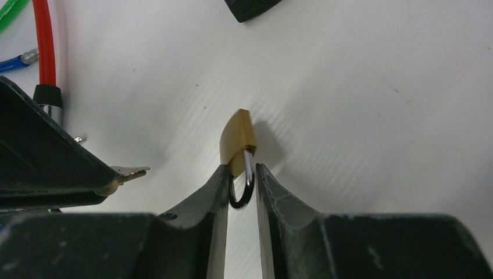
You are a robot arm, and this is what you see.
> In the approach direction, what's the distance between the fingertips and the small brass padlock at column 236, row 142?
Along where the gripper points, the separation between its tips and the small brass padlock at column 236, row 142 is 0.008 metres.
